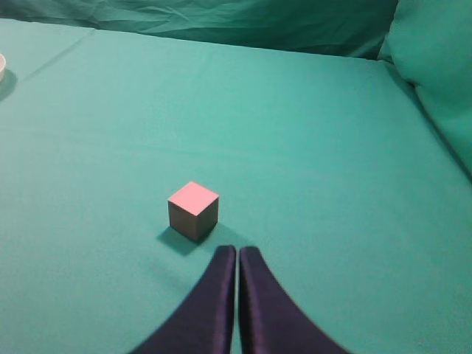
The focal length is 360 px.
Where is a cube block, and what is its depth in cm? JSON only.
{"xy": [194, 204], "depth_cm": 27.1}
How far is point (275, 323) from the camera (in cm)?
7.4
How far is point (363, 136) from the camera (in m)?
0.401
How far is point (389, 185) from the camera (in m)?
0.345
